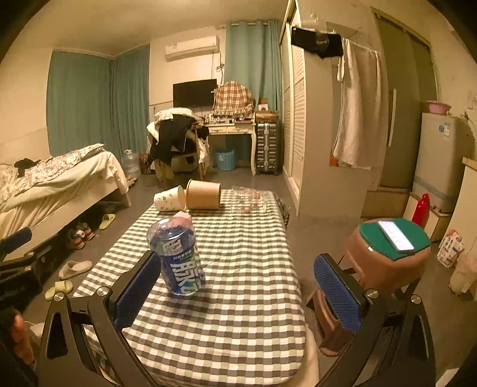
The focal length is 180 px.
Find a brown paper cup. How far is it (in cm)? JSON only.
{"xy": [202, 195], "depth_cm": 48.6}
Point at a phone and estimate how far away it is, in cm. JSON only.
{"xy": [393, 233], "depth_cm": 40.9}
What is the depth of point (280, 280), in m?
0.275
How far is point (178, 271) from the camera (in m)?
0.234
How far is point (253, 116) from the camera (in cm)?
244.6
